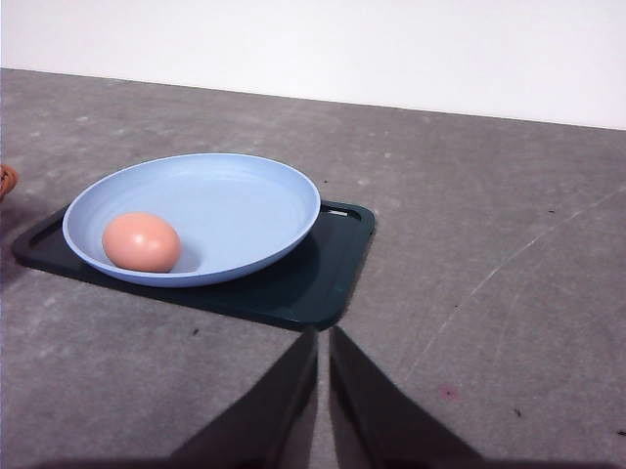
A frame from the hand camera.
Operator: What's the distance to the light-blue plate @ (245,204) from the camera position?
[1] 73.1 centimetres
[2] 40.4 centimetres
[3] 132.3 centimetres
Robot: 2
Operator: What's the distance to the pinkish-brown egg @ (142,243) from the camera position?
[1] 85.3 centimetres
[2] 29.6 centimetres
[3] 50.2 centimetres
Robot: 2
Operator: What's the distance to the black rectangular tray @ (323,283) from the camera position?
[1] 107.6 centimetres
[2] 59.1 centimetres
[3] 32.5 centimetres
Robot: 3
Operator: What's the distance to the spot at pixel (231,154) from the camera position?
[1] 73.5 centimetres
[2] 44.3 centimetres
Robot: 2
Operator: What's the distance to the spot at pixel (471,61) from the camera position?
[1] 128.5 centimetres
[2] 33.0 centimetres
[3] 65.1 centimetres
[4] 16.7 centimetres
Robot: 3
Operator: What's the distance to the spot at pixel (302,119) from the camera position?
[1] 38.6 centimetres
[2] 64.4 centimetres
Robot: 2
